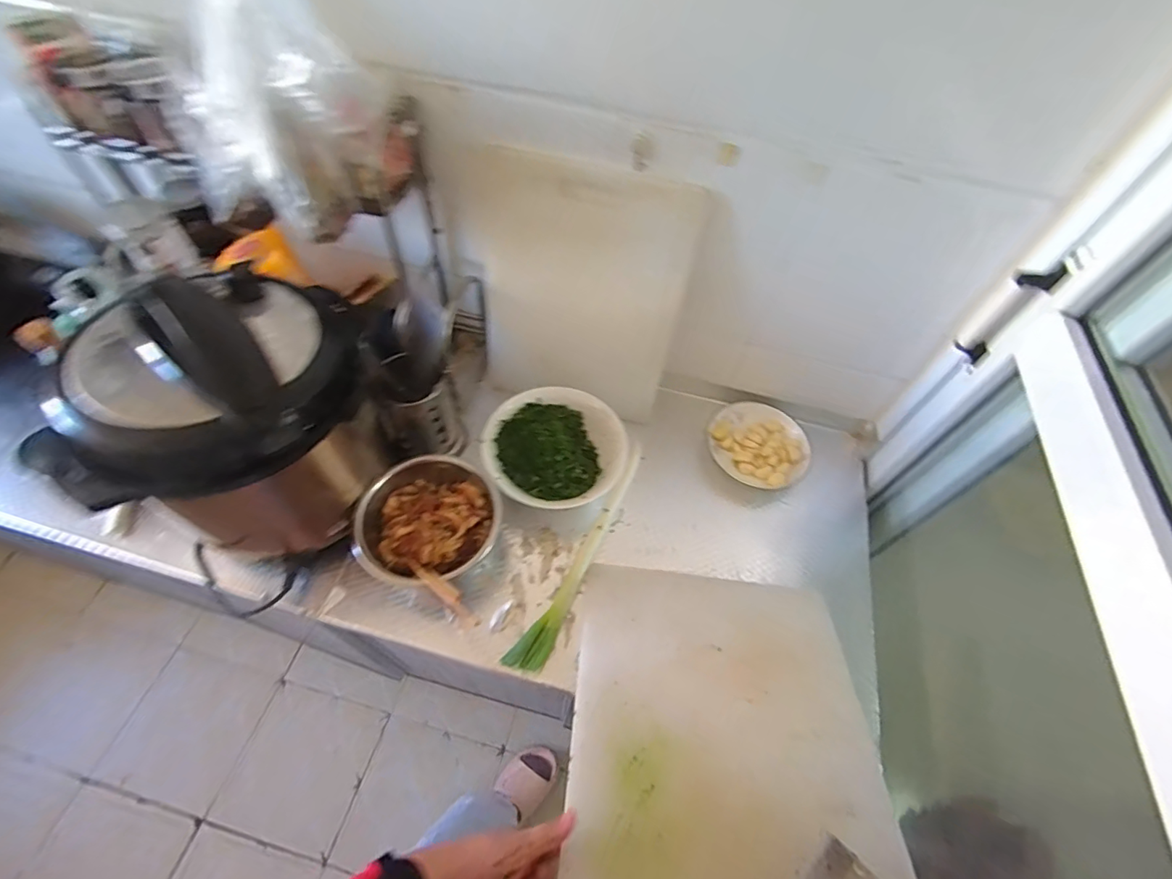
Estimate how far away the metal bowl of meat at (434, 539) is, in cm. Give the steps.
Edge pixels: (460, 460), (460, 624)
Actual span ≈ 23.7 cm
Apparent span = 624 − 460 = 164 px
Focal length ≈ 510 px
Depth = focal length × actual span / apparent span = 510 × 23.7 / 164 = 73.7 cm
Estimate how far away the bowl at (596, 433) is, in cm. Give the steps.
Edge pixels: (480, 448), (630, 448)
Actual span ≈ 24.1 cm
Apparent span = 630 − 480 = 150 px
Depth = focal length × actual span / apparent span = 510 × 24.1 / 150 = 81.9 cm
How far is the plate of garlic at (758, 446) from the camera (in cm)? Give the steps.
Edge pixels: (708, 447), (810, 447)
Actual span ≈ 17.5 cm
Apparent span = 810 − 708 = 102 px
Depth = focal length × actual span / apparent span = 510 × 17.5 / 102 = 87.5 cm
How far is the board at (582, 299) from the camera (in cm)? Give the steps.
Edge pixels: (454, 201), (697, 254)
Actual span ≈ 37.6 cm
Apparent span = √((697 − 454)² + (254 − 201)²) = 249 px
Depth = focal length × actual span / apparent span = 510 × 37.6 / 249 = 77.0 cm
